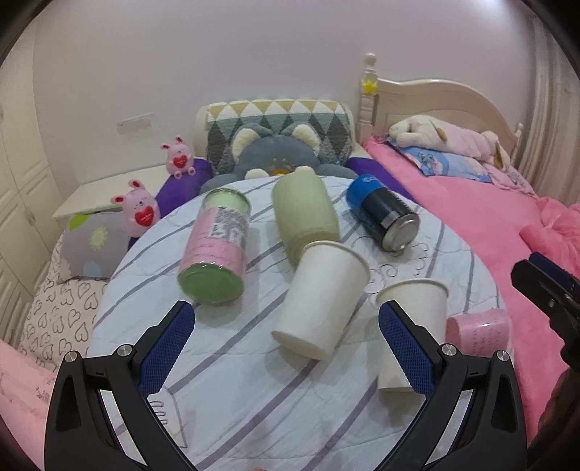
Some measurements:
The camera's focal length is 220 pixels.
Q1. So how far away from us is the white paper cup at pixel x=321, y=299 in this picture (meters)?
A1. It's about 0.165 m away.

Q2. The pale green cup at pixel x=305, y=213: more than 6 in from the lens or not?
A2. yes

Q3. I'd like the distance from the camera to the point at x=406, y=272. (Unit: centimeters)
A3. I'd say 25.2 cm.

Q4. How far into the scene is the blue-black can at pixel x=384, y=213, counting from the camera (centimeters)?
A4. Around 26.1 cm.

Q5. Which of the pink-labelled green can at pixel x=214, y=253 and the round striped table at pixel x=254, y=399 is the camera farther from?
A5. The pink-labelled green can is further.

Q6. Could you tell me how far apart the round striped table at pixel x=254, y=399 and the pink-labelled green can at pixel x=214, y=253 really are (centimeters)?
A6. About 13.2 cm apart.

